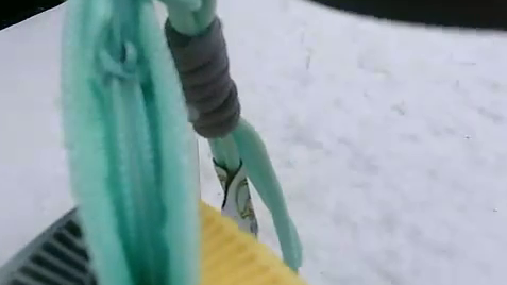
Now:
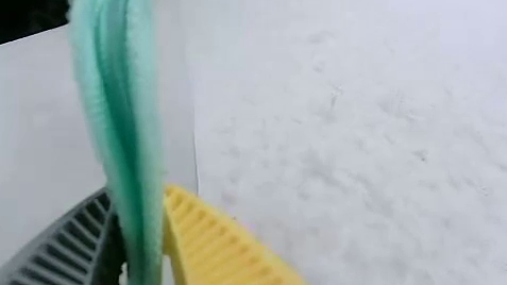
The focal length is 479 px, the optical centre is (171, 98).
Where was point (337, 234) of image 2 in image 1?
[323, 197]
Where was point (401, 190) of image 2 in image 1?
[383, 146]
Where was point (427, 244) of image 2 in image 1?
[414, 196]
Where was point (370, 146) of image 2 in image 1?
[349, 104]
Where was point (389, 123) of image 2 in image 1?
[366, 80]
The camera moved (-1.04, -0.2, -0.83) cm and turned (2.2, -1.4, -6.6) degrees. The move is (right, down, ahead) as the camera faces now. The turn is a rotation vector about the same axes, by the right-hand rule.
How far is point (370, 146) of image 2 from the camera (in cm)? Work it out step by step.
In image 1: (349, 104)
Lens distortion: small
Corrected for the turn = (349, 104) rotated by (-2.2, 1.4, 6.6) degrees = (360, 144)
Parallax in x = 360 - 370 = -10 px
Pixels from centre = 360 - 171 = 189 px
Depth = (focal length · move right - pixels from centre · move ahead) / parallax = (479 · (-1.04) - 189 · (-0.83)) / (-10) = (-498.16 - (-156.87)) / (-10) = -341.29 / (-10) = 34.1 cm
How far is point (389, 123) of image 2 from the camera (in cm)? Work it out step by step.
In image 1: (366, 80)
Lens distortion: small
Corrected for the turn = (366, 80) rotated by (-2.2, 1.4, 6.6) degrees = (380, 122)
Parallax in x = 380 - 389 = -9 px, too small to triangulate
Depth ≈ 35.6 cm
